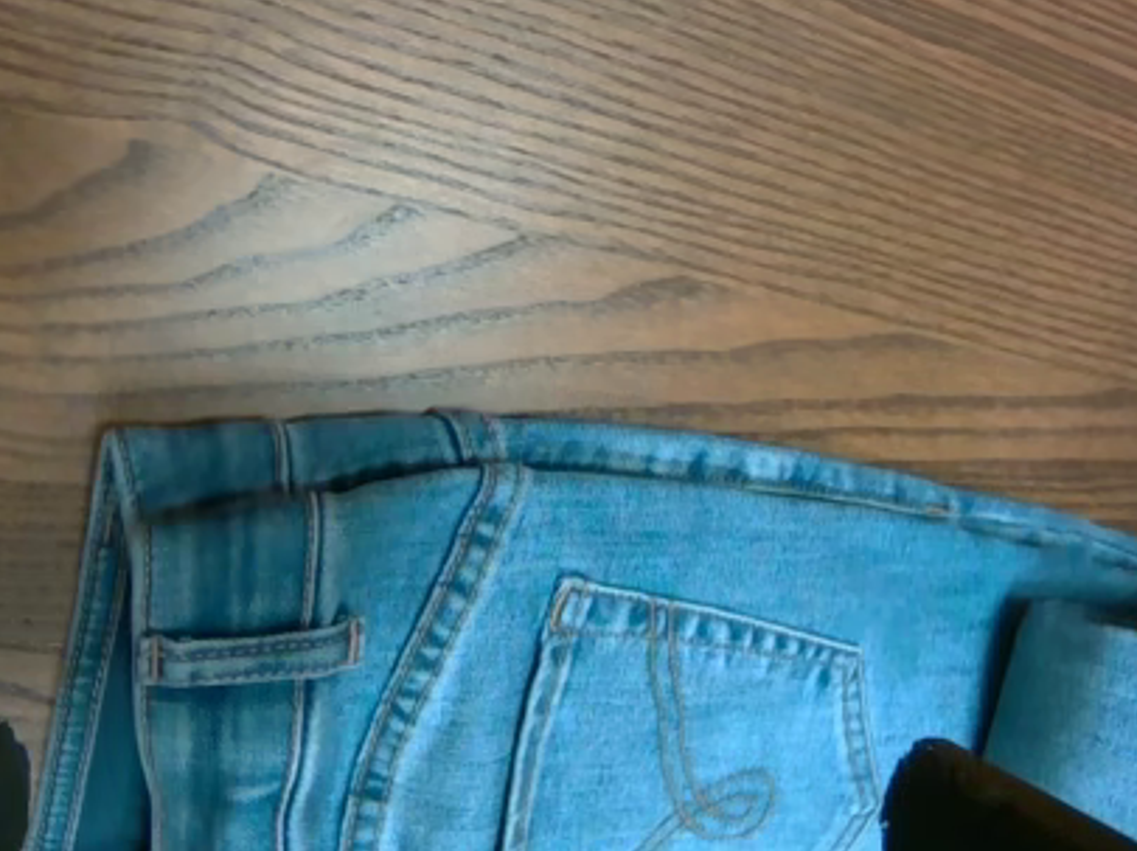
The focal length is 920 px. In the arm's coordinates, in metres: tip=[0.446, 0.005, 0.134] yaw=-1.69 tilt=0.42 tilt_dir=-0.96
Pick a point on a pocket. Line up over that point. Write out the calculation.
Pocket: pixel (694, 782)
Where the gripper would land: (296, 515)
Gap right in the image: about 0.117 m
Gap up in the image: about -0.094 m
Image right, in the arm's axes = (cos(yaw), sin(yaw)) = (cos(-1.69), sin(-1.69)) = (-0.119, -0.993)
Image up, in the arm's axes = (-sin(yaw), cos(yaw)) = (0.993, -0.119)
Move = gap right * image right + gap up * image up = 0.117 * (-0.119, -0.993) + (-0.094) * (0.993, -0.119) = (-0.107, -0.105) m
Target = tip + move = (0.446, 0.005) + (-0.107, -0.105) = (0.339, -0.100) m
Length of the move = sqrt((-0.107)^2 + (-0.105)^2) = 0.150 m
Lined up already (within 0.02 m)? 0.150 >= 0.02, so no
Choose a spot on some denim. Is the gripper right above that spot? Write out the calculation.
Denim: pixel (512, 672)
Where the gripper would land: (296, 515)
Gap right in the image: about 0.054 m
Gap up in the image: about -0.047 m
Image right, in the arm's axes = (cos(yaw), sin(yaw)) = (cos(-1.69), sin(-1.69)) = (-0.119, -0.993)
Image up, in the arm's axes = (-sin(yaw), cos(yaw)) = (0.993, -0.119)
Move = gap right * image right + gap up * image up = 0.054 * (-0.119, -0.993) + (-0.047) * (0.993, -0.119) = (-0.053, -0.048) m
Target = tip + move = (0.446, 0.005) + (-0.053, -0.048) = (0.393, -0.043) m
Length of the move = sqrt((-0.053)^2 + (-0.048)^2) = 0.072 m
Lined up (within 0.02 m)? 0.072 >= 0.02, so no
